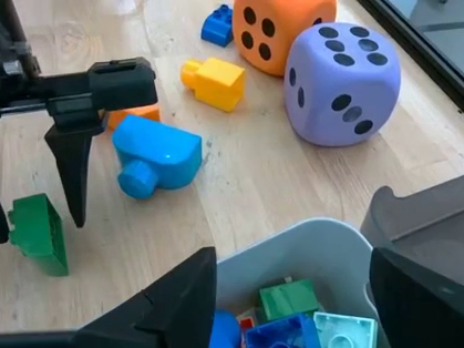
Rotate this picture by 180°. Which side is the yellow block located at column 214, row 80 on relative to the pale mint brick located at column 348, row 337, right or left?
right
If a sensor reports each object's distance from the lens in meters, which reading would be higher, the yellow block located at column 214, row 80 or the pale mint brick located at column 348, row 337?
the yellow block
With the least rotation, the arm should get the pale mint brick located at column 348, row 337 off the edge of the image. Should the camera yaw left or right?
left
